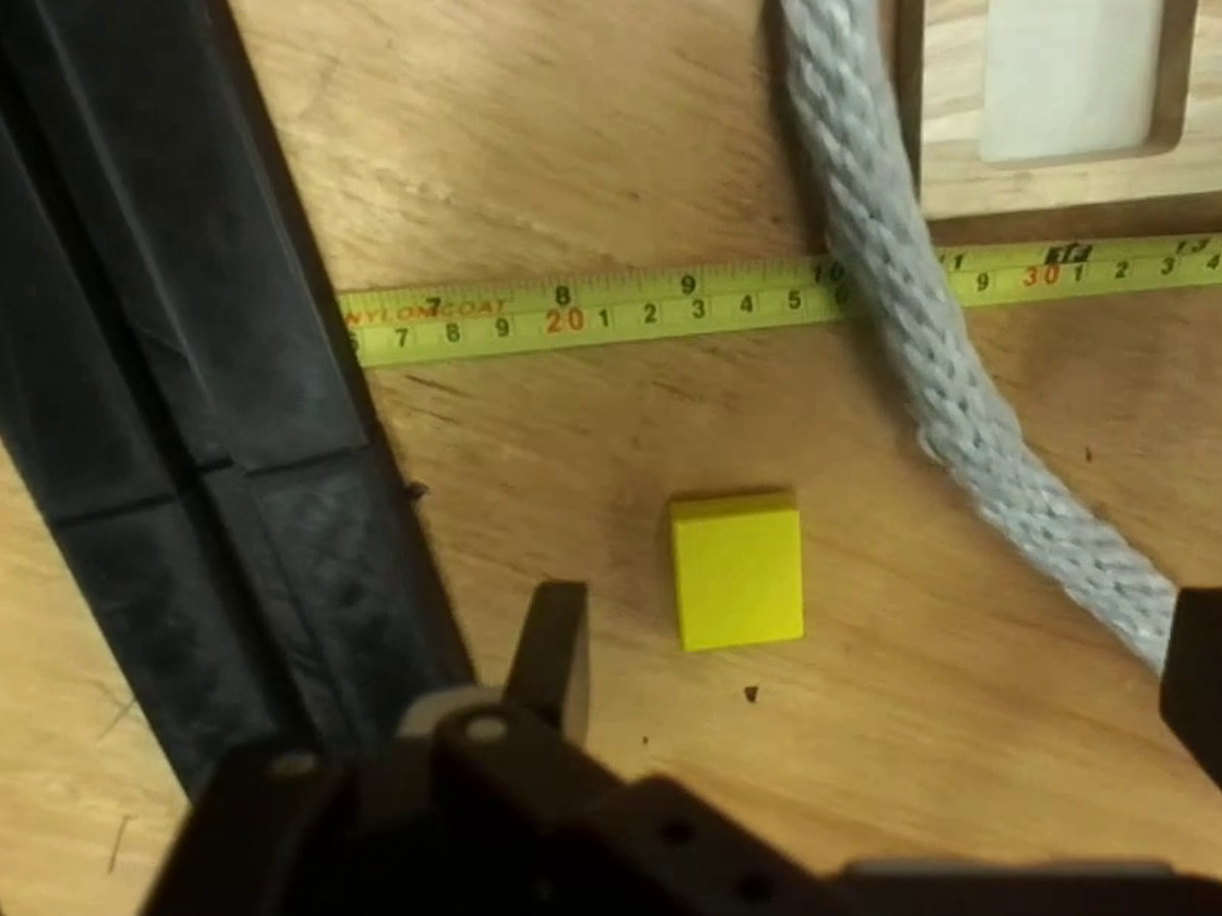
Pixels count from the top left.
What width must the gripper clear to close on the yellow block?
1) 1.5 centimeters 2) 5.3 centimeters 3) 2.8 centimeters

3

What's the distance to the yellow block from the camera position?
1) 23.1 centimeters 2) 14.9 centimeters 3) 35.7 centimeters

1

